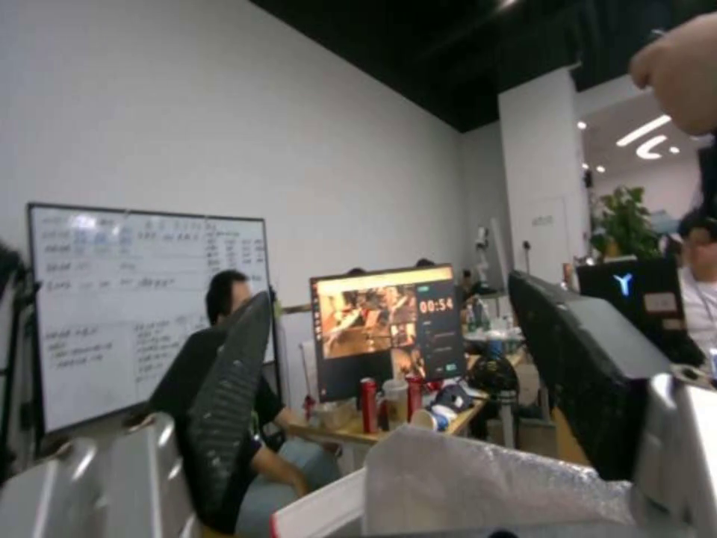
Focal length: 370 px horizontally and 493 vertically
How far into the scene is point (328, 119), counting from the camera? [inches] 150.6 in
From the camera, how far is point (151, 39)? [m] 2.445 m
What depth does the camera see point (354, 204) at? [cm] 403.7 cm
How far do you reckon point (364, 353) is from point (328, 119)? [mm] 2838 mm
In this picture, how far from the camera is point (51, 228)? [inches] 73.0 in
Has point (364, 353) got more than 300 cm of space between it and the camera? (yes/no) no
